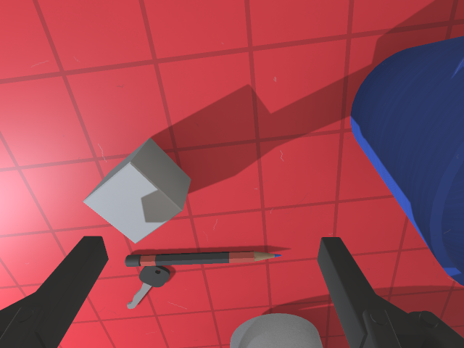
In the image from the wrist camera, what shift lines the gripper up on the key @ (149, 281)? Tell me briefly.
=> Needs 2.0 inches to the left and 2.9 inches down to point at the key @ (149, 281).
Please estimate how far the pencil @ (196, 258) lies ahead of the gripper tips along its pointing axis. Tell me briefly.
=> Approx. 1.7 inches.
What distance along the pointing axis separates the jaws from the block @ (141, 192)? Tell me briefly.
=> Estimated 0.6 inches.
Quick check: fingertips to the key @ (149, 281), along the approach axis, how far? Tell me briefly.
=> About 1.8 inches, forward only.
